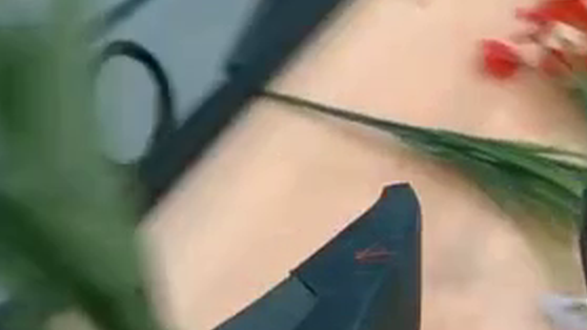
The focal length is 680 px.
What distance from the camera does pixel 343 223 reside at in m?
0.42

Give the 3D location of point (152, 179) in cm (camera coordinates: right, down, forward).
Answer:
(-8.3, 0.8, 44.9)

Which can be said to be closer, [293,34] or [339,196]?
[339,196]

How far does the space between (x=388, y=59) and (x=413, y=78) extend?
0.03m

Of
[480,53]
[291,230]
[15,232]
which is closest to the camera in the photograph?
[15,232]

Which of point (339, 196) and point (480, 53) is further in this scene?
point (480, 53)

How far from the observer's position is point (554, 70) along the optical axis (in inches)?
18.88

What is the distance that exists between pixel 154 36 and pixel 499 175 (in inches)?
70.71

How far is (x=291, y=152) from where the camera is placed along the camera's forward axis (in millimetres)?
469

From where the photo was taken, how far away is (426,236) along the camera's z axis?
410 mm

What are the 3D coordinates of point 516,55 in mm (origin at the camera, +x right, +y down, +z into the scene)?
(171, -84, 503)

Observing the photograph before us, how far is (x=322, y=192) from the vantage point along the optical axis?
44.3cm

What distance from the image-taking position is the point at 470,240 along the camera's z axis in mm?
403

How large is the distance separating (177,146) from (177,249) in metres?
0.07

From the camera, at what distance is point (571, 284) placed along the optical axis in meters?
0.37

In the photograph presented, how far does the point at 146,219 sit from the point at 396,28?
249mm

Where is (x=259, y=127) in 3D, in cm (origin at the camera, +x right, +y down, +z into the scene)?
(-2.1, -2.7, 48.8)

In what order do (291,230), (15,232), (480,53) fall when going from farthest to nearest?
(480,53)
(291,230)
(15,232)

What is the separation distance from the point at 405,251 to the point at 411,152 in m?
0.38

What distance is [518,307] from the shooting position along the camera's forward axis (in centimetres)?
36.9

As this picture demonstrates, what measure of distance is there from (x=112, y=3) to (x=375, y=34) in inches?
71.89

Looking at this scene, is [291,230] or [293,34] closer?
[291,230]

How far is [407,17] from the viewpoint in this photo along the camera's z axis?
561mm
